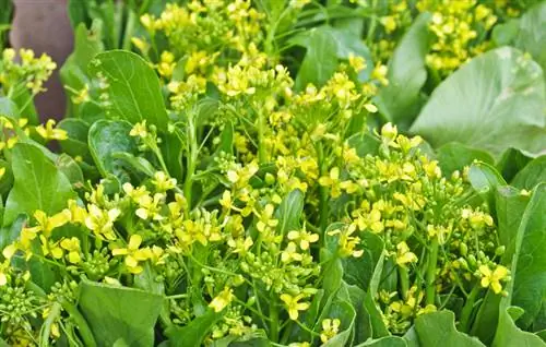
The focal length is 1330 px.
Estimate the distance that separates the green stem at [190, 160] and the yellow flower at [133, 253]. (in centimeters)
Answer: 6.8
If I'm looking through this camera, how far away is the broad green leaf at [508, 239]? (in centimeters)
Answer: 59.9
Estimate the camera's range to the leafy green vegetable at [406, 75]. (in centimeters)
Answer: 77.1
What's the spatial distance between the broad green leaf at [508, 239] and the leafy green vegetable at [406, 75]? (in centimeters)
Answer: 19.4
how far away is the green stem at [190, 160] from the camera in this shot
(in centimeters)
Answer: 61.5
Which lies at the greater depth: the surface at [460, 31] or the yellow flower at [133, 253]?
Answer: surface at [460, 31]
